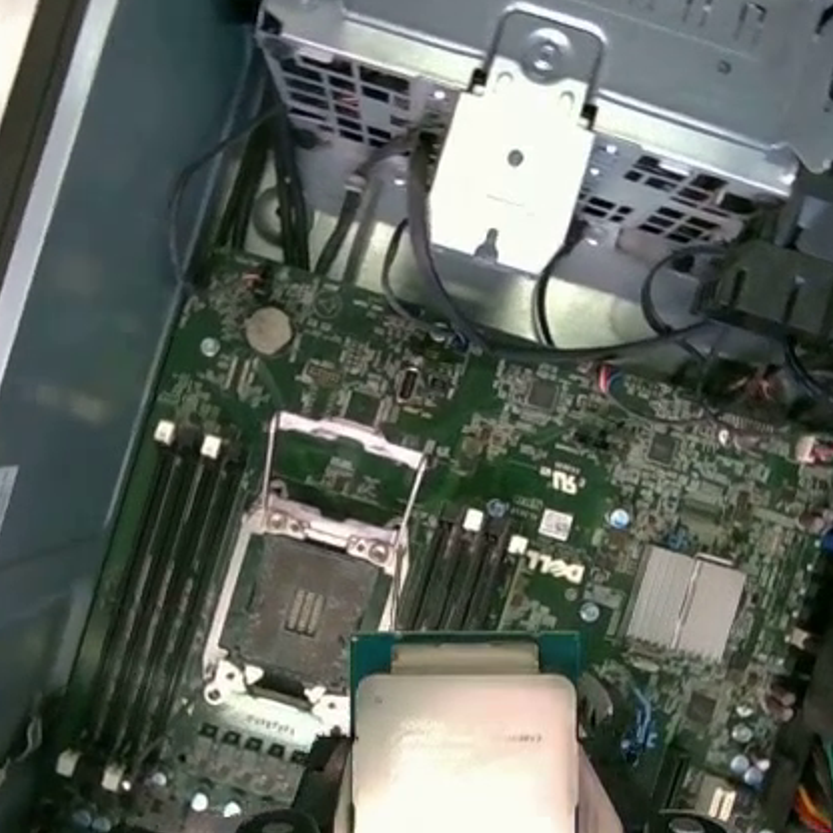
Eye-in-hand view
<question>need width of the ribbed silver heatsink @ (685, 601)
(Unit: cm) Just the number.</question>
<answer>4.5</answer>
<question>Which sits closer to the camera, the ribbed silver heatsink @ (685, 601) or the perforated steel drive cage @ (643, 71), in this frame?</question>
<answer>perforated steel drive cage</answer>
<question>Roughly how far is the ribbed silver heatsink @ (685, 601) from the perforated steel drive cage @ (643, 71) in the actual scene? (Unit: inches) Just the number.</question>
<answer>8.5</answer>
